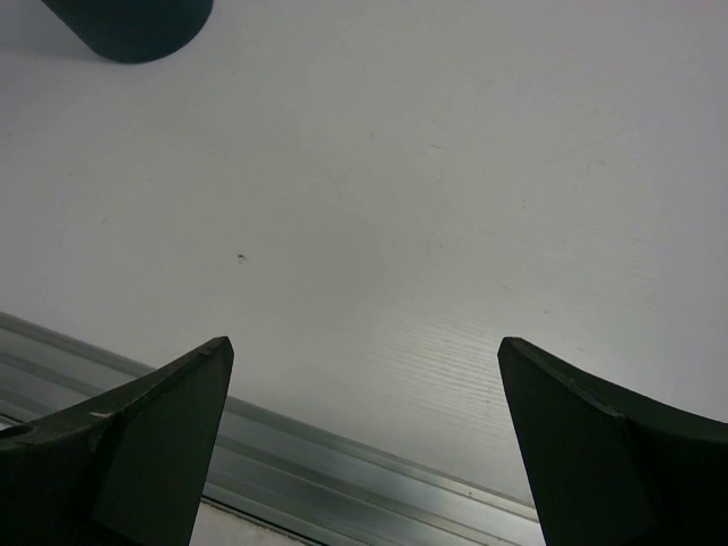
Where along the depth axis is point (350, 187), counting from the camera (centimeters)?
Approximately 41.2 centimeters

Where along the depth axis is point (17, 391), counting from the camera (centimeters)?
Approximately 38.6 centimeters

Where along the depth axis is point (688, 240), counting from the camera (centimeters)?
Approximately 37.3 centimeters

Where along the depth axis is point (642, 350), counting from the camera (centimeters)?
Approximately 35.3 centimeters

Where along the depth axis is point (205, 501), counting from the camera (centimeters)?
Approximately 34.7 centimeters

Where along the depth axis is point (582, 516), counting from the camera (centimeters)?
Approximately 9.1 centimeters

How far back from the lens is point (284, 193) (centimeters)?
Approximately 41.5 centimeters

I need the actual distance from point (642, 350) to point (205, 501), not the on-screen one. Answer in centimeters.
Approximately 36.5 centimeters

